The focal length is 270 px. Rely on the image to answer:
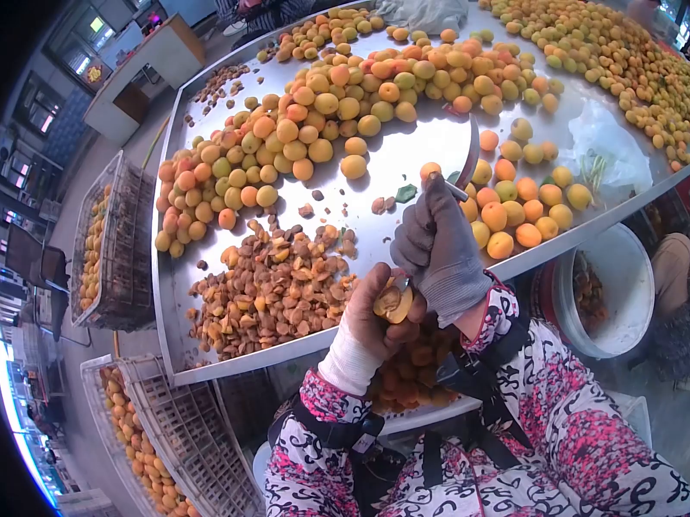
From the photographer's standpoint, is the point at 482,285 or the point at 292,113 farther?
the point at 292,113

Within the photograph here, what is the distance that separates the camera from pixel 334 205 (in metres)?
0.475

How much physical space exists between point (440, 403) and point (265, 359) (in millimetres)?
383

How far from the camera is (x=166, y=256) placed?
0.565 m

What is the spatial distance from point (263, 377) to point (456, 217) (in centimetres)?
83.7

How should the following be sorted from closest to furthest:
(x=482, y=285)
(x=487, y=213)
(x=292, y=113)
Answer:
(x=482, y=285), (x=487, y=213), (x=292, y=113)

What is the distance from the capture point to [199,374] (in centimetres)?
40.9

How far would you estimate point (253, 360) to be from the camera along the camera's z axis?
390mm

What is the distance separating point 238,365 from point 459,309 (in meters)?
0.358

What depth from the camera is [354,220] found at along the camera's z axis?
1.497 ft

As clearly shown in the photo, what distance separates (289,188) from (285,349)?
32.1cm

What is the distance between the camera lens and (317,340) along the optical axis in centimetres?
38.6

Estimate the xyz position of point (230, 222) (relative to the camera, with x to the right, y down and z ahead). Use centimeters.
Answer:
(-23.8, -7.4, 50.6)

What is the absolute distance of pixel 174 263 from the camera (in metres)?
0.569

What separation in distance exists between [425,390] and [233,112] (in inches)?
35.83

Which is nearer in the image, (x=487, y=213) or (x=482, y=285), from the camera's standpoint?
(x=482, y=285)

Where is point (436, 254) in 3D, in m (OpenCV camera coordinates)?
(0.081, -0.004, 0.226)

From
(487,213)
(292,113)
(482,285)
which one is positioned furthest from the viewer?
(292,113)

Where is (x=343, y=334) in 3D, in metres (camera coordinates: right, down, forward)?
(-0.002, 0.081, 0.274)

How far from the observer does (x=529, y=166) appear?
1.321 ft

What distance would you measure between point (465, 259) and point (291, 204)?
38.6cm

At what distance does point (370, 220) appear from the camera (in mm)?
450
